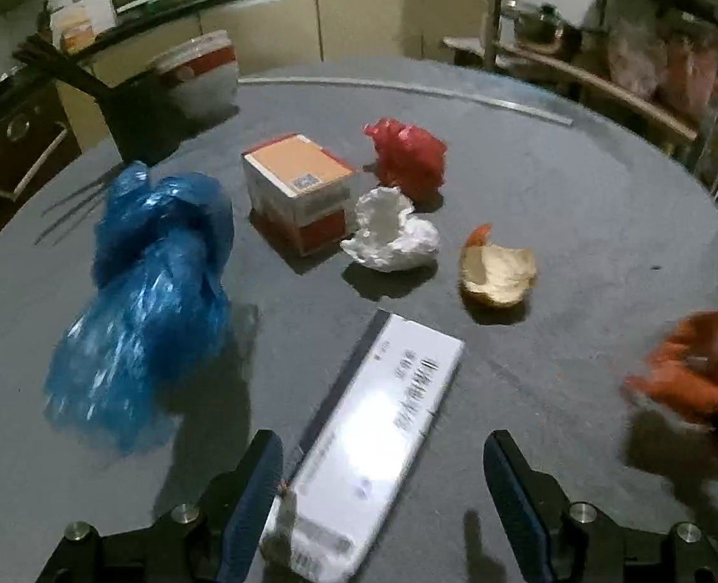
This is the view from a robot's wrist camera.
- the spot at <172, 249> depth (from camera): 13.3cm
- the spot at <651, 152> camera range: 32.8cm
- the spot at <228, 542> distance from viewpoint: 6.5cm
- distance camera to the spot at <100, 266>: 13.5cm
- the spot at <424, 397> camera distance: 15.8cm
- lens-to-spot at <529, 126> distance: 38.0cm
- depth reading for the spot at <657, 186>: 30.0cm
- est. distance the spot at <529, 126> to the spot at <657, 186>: 15.5cm
